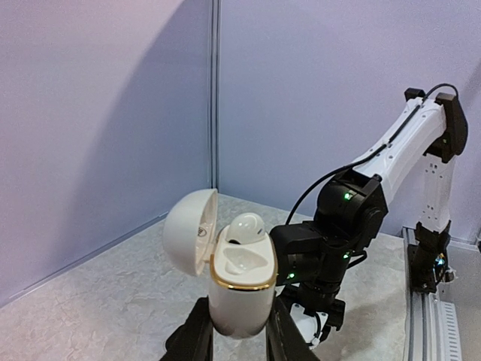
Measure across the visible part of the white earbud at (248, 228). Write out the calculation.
Real size: about 1.4 cm
Edges: (228, 228), (264, 228)
Apparent size = 264 - 228 = 36 px
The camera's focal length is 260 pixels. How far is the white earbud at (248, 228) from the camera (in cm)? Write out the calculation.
Distance = focal length * real size / apparent size = 260 * 1.4 / 36 = 10.1 cm
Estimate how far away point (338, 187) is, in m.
0.297
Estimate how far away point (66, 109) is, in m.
0.474
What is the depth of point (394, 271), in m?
0.523
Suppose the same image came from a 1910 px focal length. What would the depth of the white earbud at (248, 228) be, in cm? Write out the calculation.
Distance = focal length * real size / apparent size = 1910 * 1.4 / 36 = 74.3 cm
